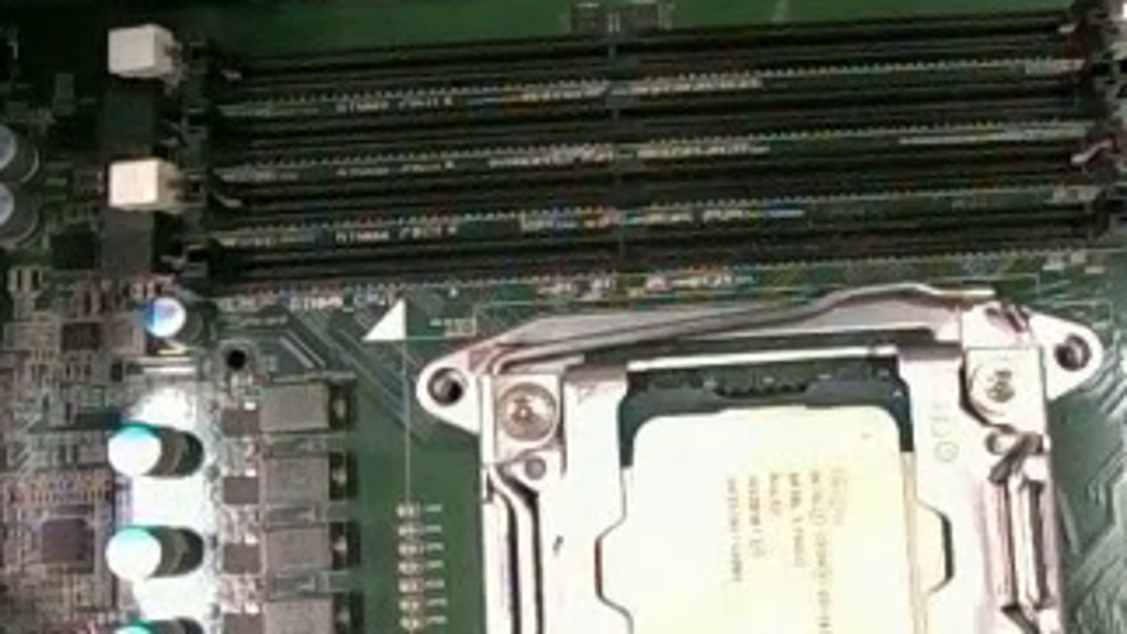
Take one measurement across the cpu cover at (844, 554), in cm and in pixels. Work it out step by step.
True span ≈ 8.3 cm
Opposite edges: (486, 585), (1058, 537)
Span in the image = √((1058 − 486)² + (585 − 537)²) = 574 px
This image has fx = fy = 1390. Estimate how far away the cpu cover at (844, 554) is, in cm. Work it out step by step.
Depth = focal length × true span ÷ span in the image = 1390 × 8.3 ÷ 574 = 20.1 cm
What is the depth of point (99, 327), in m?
0.211
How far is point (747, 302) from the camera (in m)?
0.209
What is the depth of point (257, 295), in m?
0.211
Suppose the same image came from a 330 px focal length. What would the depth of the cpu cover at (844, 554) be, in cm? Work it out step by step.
Depth = focal length × true span ÷ span in the image = 330 × 8.3 ÷ 574 = 4.8 cm
